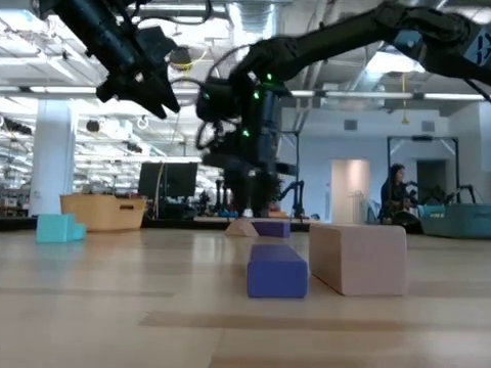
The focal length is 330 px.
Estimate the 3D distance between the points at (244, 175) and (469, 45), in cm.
33.6
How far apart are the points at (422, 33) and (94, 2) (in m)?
0.439
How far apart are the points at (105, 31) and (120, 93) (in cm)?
10.1
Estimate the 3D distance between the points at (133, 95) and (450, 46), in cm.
46.2
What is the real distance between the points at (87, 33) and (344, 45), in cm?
36.1
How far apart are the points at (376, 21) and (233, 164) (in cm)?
28.3
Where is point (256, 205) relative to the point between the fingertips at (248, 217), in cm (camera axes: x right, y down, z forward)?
1.3, -1.7, 1.5
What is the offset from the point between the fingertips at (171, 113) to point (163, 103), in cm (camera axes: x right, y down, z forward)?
-0.3, -0.8, -3.7
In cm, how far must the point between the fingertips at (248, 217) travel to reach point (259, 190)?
5.0
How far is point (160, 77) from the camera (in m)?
0.508
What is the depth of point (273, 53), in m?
0.508
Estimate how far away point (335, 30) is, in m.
0.492
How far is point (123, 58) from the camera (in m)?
0.480
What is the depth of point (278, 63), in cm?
50.3
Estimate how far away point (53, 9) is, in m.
0.439
